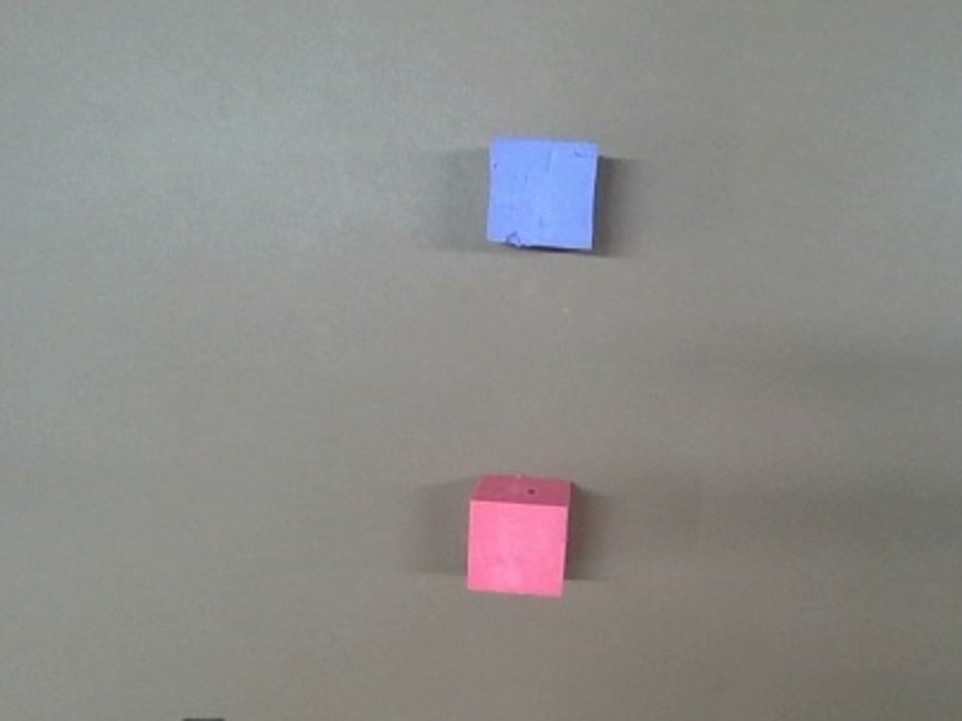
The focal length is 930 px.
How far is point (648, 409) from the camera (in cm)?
61.1
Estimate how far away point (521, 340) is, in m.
0.604
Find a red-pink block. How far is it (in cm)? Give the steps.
Pixel: (519, 514)
Opposite edges: (513, 593), (523, 479)
Apparent span = √((523 − 513)² + (593 − 479)²) = 114 px
Real span ≈ 7.3 cm
Depth = focal length × real span / apparent span = 930 × 7.3 / 114 = 59.6 cm
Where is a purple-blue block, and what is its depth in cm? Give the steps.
Pixel: (540, 180)
Opposite edges: (539, 245), (545, 141)
Apparent span = √((545 − 539)² + (245 − 141)²) = 104 px
Real span ≈ 5.9 cm
Depth = focal length × real span / apparent span = 930 × 5.9 / 104 = 52.8 cm
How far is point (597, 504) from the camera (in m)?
0.625
